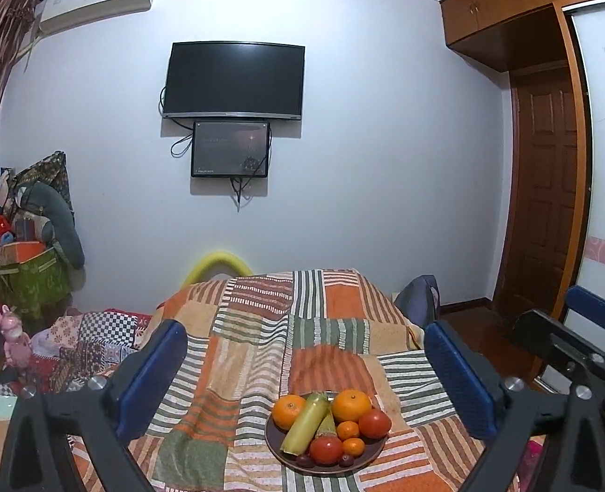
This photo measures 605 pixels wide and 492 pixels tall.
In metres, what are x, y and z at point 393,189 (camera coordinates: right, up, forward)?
(0.550, 0.338, 1.655)

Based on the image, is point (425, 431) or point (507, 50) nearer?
point (425, 431)

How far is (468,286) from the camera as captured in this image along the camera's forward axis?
2.013 m

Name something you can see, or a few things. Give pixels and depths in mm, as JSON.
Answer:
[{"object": "small screen", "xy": [229, 150], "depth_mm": 1333}, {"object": "patchwork striped cloth", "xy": [231, 359], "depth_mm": 572}, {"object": "TV", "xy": [234, 81], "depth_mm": 1255}, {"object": "dark round plate", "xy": [370, 450], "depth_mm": 342}]

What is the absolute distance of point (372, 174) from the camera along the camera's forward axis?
1.602 meters

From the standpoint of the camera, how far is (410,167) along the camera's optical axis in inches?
64.78

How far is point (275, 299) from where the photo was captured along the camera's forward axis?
2.648ft

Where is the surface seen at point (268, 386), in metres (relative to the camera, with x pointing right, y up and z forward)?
(-0.064, -0.264, 0.494)

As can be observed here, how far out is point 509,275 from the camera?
1841mm

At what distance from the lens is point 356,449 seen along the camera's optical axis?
1.088ft

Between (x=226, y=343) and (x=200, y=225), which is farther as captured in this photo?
(x=200, y=225)

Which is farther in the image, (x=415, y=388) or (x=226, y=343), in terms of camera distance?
(x=226, y=343)

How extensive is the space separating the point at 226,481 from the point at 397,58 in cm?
202.1

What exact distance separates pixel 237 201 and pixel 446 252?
1438mm

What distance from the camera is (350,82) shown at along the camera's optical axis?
144.4cm

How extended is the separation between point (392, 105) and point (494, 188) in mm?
1083

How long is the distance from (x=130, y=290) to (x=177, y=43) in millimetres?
1392

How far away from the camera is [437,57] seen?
1.504m
